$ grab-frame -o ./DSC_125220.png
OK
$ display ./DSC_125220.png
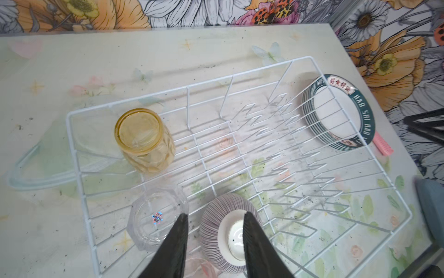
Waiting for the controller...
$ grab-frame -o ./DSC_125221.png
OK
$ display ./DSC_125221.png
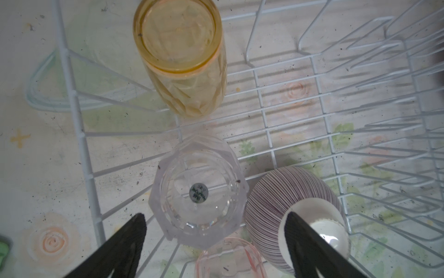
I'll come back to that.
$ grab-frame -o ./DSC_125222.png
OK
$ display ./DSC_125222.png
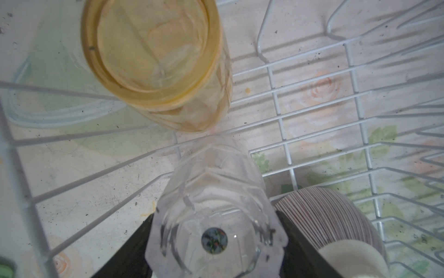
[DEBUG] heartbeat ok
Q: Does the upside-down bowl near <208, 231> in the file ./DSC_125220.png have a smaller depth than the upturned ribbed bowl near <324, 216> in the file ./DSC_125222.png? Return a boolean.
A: false
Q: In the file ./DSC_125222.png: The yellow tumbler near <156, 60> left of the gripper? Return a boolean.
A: true
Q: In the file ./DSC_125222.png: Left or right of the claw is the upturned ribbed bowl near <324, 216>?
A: right
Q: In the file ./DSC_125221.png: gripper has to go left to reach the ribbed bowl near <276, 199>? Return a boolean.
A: false
